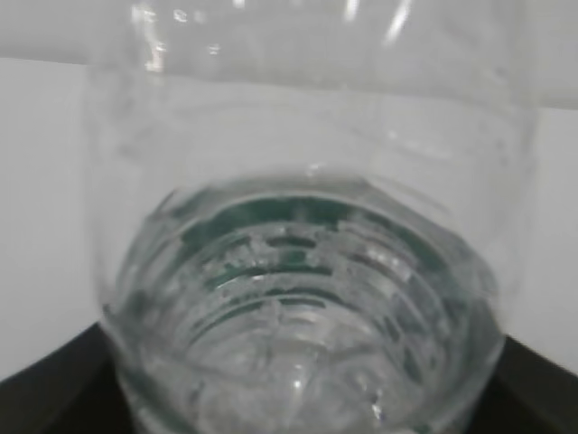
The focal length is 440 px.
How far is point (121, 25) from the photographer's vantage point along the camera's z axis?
0.388m

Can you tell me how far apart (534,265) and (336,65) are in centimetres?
23.6

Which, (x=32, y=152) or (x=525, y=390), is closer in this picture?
(x=525, y=390)

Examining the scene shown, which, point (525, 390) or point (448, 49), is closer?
point (525, 390)

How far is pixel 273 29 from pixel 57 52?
20.8cm

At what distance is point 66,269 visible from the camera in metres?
0.196

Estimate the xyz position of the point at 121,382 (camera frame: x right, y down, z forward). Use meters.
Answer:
(-0.033, 0.035, 0.087)

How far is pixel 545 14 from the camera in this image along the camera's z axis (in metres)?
0.325

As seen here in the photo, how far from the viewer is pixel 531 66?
1.147 feet

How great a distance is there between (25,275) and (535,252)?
0.230 metres

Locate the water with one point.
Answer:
(298, 307)

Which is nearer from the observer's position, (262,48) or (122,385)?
(122,385)

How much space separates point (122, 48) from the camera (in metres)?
0.390

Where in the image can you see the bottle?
(307, 271)

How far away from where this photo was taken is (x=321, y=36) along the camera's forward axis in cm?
36.6

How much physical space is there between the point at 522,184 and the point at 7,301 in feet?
0.865

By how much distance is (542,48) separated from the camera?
340 mm

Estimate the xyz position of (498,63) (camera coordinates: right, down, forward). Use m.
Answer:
(0.164, -0.108, 0.352)

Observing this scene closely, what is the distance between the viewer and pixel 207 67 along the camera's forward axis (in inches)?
15.24
